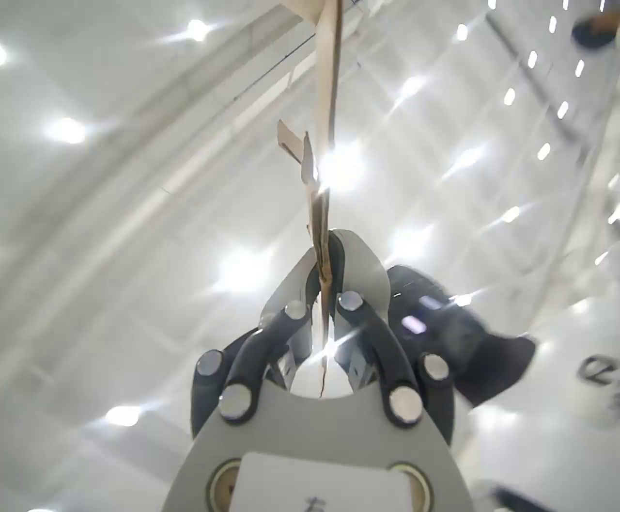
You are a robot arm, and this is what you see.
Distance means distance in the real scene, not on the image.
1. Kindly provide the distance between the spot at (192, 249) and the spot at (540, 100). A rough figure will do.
6.2 m
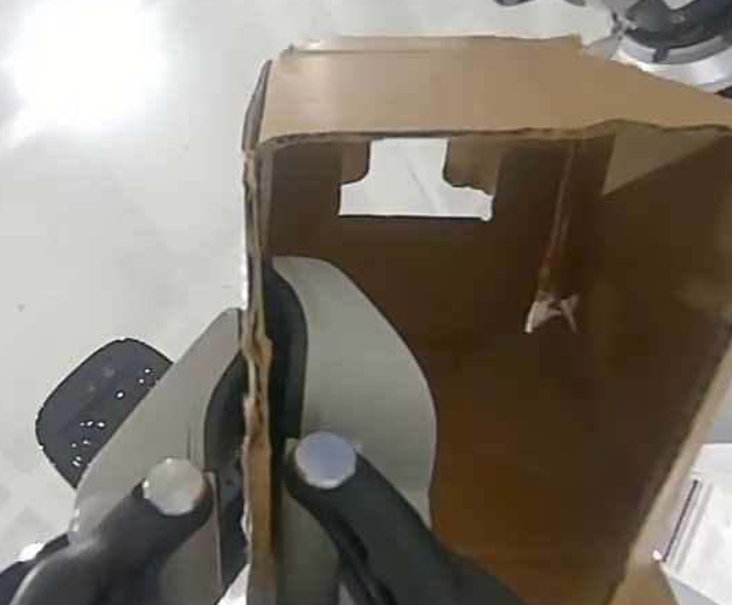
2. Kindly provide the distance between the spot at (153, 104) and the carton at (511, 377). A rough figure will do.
3.7 m
